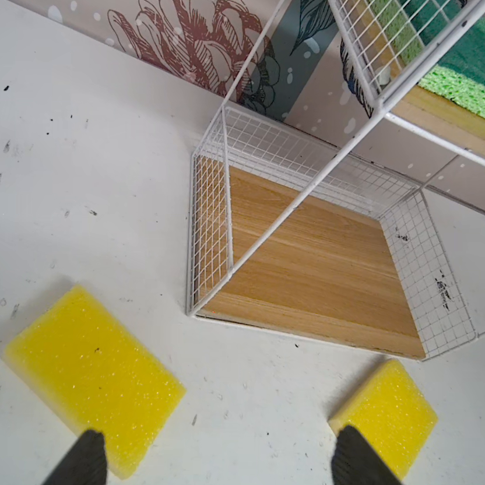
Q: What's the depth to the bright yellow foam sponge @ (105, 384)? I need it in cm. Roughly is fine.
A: Maybe 28 cm.
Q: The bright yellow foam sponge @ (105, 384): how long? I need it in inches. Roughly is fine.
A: 4 in.
